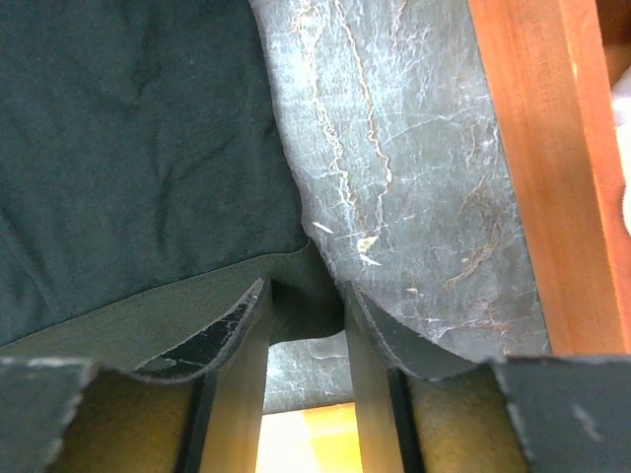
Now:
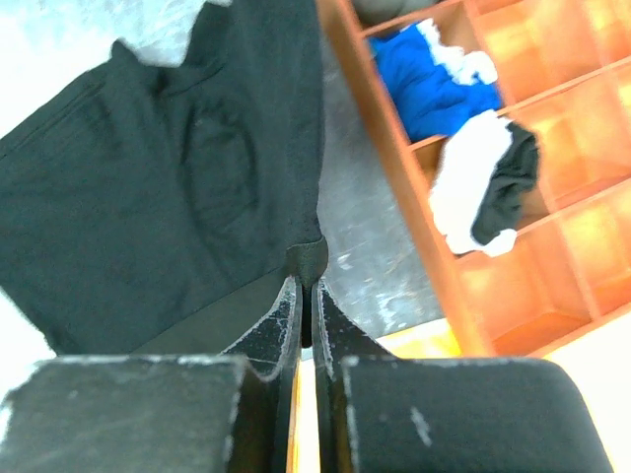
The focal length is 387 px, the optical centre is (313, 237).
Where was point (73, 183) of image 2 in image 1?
out of view
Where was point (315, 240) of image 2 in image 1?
moved
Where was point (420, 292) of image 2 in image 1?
[515, 321]
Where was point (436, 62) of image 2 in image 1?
out of view
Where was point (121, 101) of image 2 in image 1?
out of view
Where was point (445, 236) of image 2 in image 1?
out of view
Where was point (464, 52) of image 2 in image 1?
out of view
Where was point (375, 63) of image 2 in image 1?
out of view
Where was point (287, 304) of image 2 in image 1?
on the gripper
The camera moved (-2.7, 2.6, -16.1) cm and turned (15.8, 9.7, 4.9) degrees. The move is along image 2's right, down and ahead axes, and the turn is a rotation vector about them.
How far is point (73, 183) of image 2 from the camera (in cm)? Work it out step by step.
Match in image 1: out of view, so can't triangulate
Depth by eye: about 27.6 cm
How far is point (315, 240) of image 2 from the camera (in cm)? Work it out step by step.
Match in image 1: it moved, so can't triangulate
Depth by eye: about 13.7 cm
